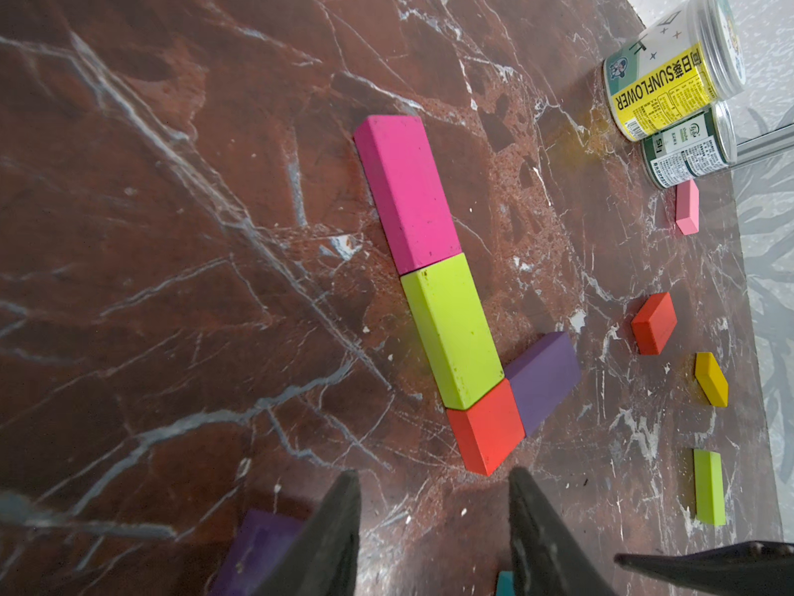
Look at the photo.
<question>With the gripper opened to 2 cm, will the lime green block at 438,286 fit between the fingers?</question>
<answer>no</answer>
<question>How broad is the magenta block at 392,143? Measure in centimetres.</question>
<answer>3.1 cm</answer>
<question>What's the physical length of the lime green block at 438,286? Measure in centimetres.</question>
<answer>5.9 cm</answer>
